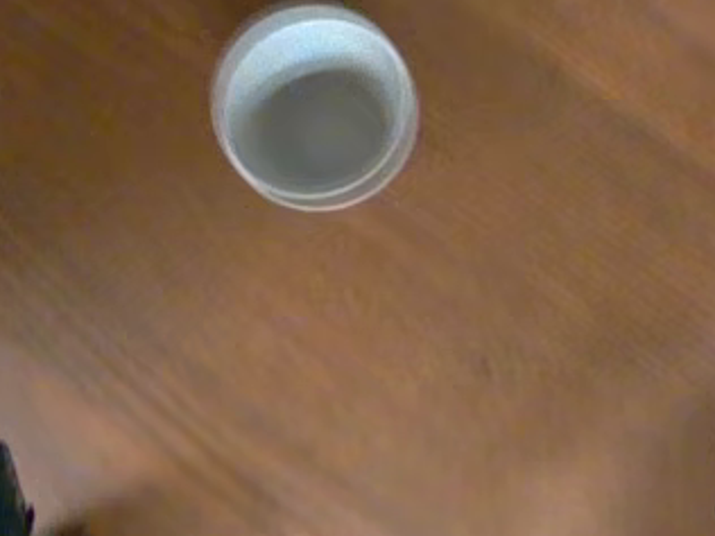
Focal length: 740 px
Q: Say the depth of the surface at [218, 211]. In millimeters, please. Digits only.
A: 379
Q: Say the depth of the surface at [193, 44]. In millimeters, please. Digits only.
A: 378
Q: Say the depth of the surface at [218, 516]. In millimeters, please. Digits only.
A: 380
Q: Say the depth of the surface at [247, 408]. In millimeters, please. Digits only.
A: 379
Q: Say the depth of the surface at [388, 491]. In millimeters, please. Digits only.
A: 376
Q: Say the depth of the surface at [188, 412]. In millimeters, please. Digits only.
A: 380
